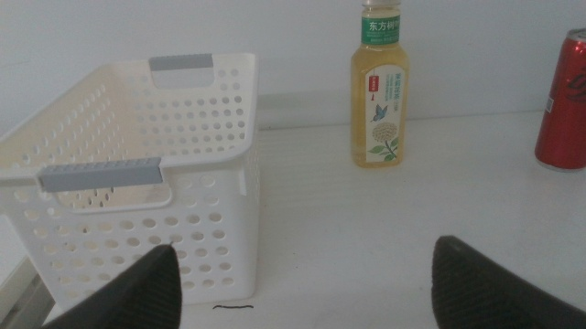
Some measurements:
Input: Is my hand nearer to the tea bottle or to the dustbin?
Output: The dustbin
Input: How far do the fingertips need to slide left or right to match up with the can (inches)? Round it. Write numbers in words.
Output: Right eleven inches
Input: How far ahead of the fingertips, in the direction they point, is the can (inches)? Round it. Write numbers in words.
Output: Thirteen inches
